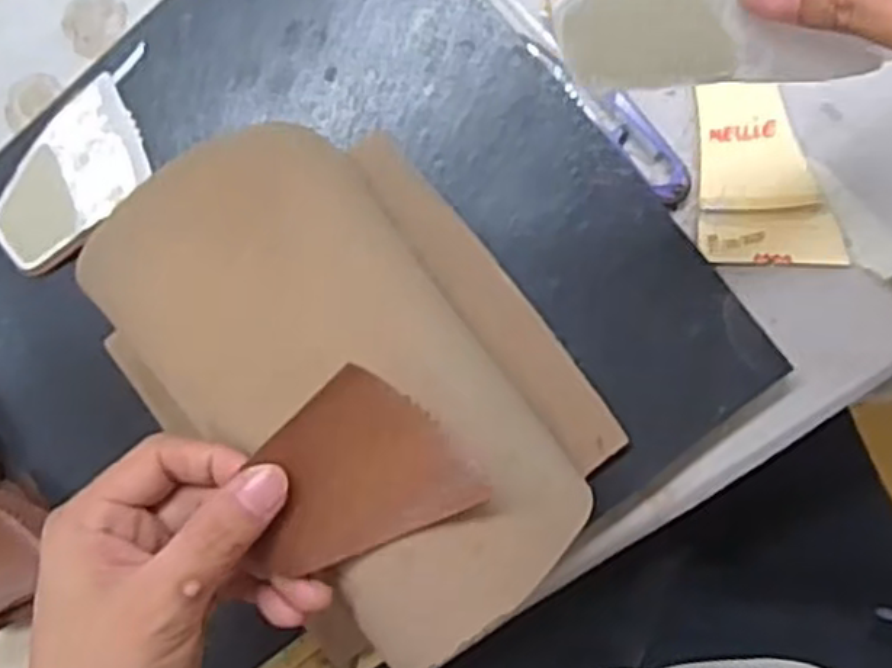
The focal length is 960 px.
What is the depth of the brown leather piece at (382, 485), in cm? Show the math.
Edges: (252, 574), (478, 477)
Real size ≈ 7.9 cm
Size in the image = √((478 − 252)² + (574 − 477)²) = 246 px
Depth = focal length × real size / size in the image = 960 × 7.9 / 246 = 30.8 cm
